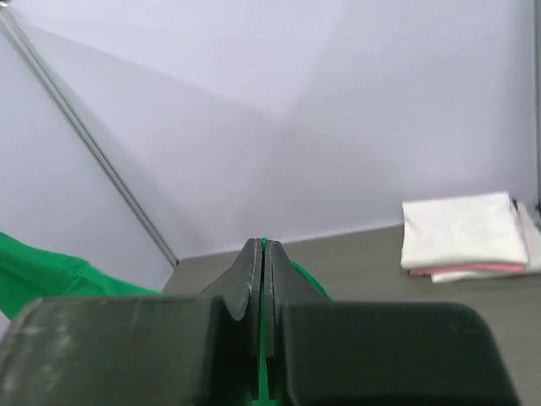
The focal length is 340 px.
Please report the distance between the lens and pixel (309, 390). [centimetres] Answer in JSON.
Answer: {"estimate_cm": 3.0}
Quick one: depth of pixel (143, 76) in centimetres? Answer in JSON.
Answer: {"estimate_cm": 91.8}
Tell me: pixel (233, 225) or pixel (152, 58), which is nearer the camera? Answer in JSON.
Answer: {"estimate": "pixel (152, 58)"}
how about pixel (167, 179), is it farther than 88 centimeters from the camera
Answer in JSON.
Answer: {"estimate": true}
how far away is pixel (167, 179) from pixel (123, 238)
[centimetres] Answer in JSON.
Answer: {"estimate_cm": 26.2}
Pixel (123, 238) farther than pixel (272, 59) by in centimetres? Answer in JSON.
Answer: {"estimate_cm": 34.1}
